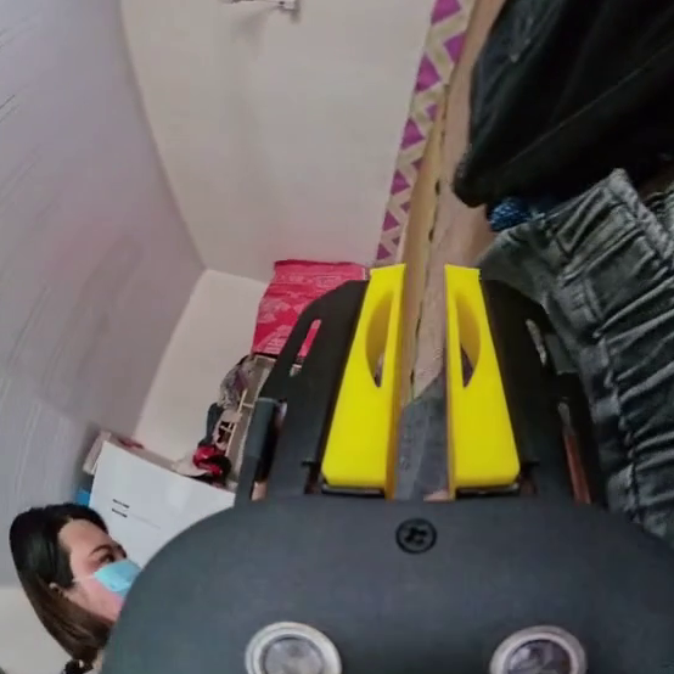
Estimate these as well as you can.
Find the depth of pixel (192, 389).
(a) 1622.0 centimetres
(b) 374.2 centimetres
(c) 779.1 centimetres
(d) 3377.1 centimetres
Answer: (b)
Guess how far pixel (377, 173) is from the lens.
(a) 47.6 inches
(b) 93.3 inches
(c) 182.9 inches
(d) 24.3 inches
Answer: (b)
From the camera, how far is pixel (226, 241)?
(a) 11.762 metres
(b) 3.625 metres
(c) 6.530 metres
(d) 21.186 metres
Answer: (b)
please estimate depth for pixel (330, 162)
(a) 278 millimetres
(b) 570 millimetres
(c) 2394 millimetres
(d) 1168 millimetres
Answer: (c)
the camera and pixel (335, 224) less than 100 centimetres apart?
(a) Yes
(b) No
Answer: (b)
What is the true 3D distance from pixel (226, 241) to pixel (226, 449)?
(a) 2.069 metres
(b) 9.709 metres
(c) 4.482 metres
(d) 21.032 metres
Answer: (a)
